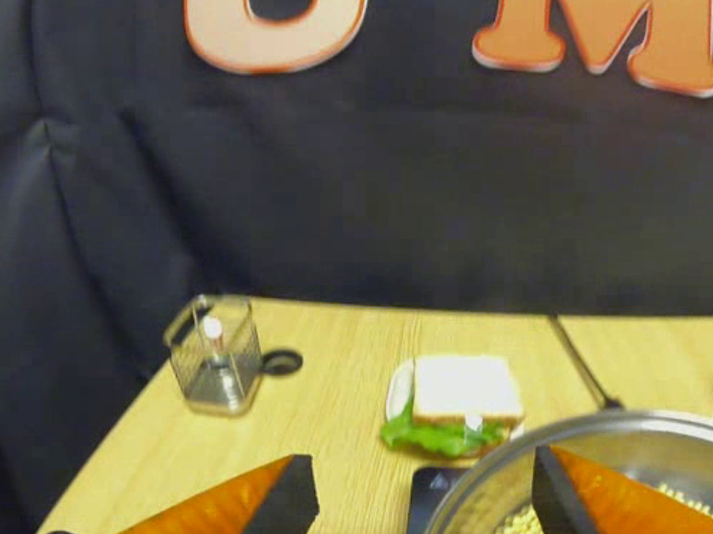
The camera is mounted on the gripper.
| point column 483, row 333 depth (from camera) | 22.5 inches. |
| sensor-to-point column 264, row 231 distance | 25.2 inches. |
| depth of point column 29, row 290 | 21.1 inches. |
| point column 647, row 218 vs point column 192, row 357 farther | Point column 647, row 218. |
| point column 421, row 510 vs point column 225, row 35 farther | Point column 225, row 35. |
